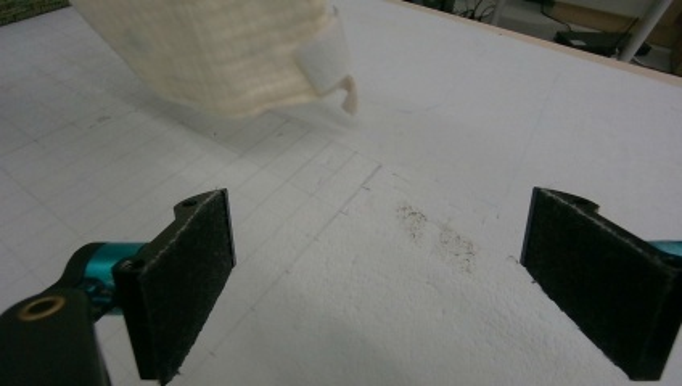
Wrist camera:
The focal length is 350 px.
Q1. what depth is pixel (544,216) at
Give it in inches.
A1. 3.4 in, roughly.

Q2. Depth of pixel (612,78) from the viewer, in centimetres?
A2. It's 32.4 cm away.

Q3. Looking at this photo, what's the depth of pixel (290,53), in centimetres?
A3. Around 19.8 cm.

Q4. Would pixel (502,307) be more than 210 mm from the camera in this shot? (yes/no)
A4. No.

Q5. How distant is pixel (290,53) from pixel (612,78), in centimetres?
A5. ~31.1 cm

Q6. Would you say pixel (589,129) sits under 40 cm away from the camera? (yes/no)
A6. Yes.

